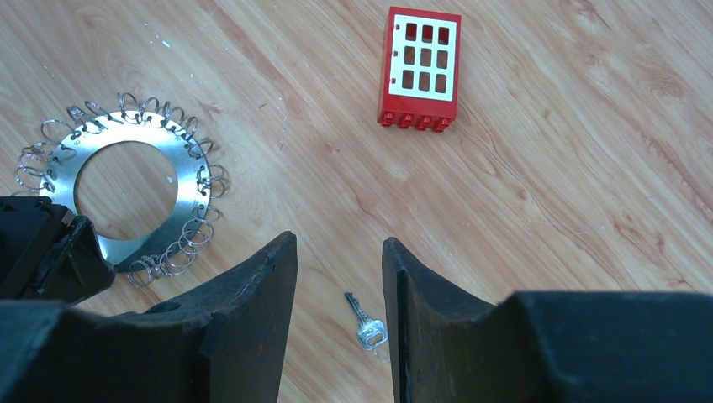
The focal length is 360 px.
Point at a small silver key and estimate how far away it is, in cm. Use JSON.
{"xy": [367, 323], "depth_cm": 30.7}
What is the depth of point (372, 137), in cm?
32.8
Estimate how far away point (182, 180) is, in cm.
31.0
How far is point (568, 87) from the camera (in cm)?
34.9
